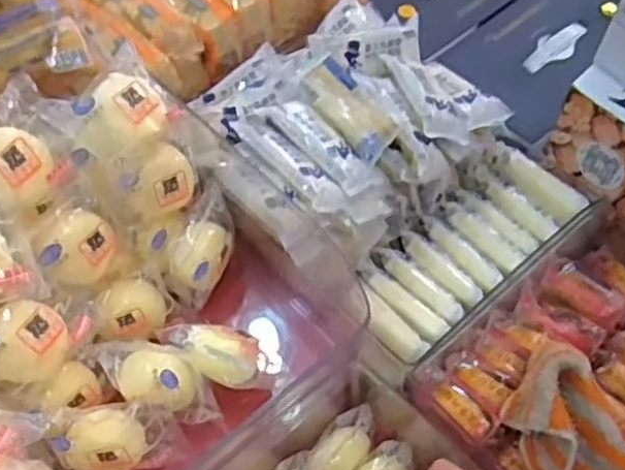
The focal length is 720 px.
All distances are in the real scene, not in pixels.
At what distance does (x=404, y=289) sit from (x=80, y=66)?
1.096ft

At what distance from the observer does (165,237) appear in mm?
617

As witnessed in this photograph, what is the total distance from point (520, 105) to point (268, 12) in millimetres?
283

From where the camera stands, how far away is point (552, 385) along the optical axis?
1.556 feet

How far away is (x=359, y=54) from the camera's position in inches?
28.01

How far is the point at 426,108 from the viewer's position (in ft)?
2.160

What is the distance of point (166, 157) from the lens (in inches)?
23.48

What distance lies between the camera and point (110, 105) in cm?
54.6

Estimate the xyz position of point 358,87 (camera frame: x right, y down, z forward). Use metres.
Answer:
(0.043, -0.129, 0.666)

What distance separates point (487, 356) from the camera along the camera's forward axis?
1.870 ft

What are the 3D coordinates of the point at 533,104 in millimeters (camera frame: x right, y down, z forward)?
(240, -136, 784)

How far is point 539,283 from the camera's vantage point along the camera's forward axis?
1.997ft

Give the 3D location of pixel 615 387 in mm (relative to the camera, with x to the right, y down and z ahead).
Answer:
(245, 124, 554)

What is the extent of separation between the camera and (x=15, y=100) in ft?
1.789
